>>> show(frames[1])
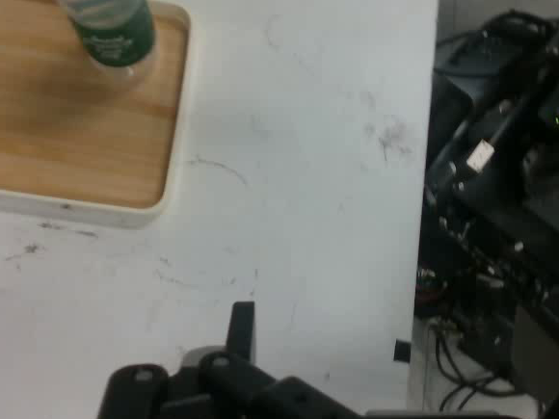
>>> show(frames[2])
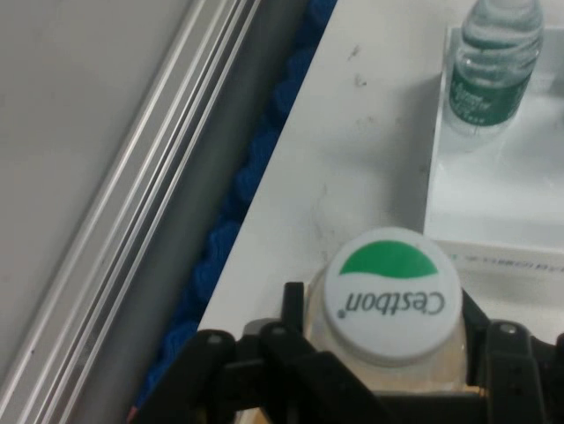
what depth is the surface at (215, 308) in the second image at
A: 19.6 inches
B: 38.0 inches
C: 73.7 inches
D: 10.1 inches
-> A
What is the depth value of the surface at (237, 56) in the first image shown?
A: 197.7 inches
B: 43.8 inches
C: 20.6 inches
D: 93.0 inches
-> C
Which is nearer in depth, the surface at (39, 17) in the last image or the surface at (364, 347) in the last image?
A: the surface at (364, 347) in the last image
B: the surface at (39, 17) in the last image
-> A
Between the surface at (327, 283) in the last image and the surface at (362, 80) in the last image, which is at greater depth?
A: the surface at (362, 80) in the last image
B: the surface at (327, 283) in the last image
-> A
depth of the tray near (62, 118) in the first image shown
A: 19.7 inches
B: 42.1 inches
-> A
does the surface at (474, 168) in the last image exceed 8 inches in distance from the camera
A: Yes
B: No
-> A
